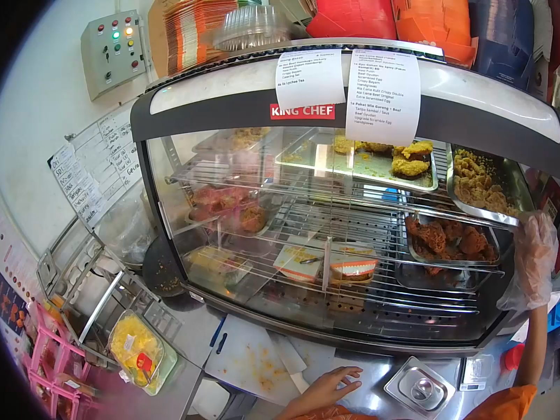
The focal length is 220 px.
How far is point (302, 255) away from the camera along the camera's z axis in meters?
0.515

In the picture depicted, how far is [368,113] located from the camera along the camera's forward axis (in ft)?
0.636

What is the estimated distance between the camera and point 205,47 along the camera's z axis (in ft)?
0.845

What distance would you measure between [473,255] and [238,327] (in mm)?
660

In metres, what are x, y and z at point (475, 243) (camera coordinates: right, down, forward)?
(0.411, 0.072, 0.309)

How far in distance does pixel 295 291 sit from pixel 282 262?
0.118 m

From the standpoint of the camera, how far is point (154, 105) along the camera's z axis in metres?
0.333

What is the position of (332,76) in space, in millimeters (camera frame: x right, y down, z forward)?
(52, -146, 195)

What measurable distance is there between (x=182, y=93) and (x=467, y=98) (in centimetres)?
40.9

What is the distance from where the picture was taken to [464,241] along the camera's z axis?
32.9 cm

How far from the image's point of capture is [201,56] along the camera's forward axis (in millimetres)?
264

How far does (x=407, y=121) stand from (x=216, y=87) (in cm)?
25.9

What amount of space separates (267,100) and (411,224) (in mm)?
360

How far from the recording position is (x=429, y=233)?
1.174 feet

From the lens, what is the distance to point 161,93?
1.072 ft

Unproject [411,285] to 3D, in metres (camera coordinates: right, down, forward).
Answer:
(0.322, 0.191, 0.438)

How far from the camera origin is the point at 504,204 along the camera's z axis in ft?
0.674
